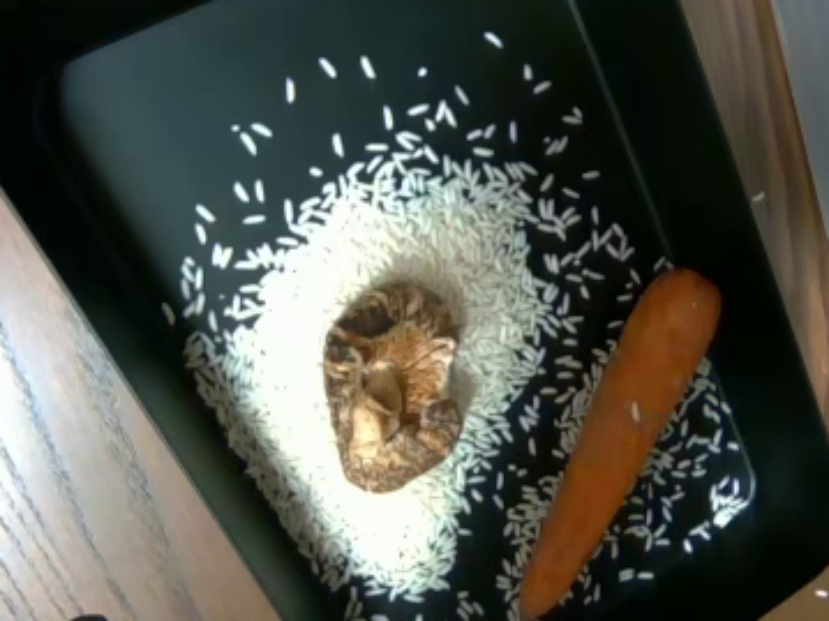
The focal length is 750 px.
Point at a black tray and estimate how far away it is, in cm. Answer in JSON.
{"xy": [38, 63], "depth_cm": 19.9}
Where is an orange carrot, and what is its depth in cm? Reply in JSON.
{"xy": [617, 432], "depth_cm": 25.5}
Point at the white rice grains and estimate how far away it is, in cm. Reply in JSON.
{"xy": [428, 225], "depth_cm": 24.4}
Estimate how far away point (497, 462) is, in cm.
26.8
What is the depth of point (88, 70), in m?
0.208
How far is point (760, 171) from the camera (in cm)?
28.3
